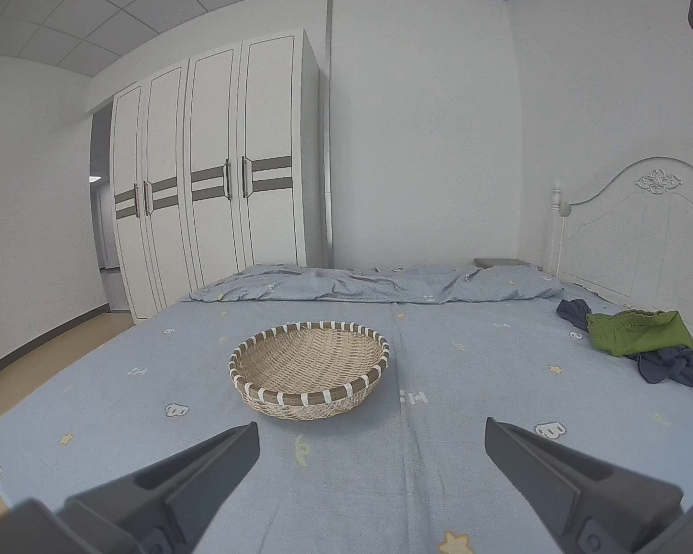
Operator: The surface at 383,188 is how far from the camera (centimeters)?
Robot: 181.3 centimeters
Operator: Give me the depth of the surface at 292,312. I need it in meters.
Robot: 0.808 meters
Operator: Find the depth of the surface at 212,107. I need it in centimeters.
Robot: 129.4 centimeters
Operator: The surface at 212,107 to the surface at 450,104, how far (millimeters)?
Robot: 1646 millimeters
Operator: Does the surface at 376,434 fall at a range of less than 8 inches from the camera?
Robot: no
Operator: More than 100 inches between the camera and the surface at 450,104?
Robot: no
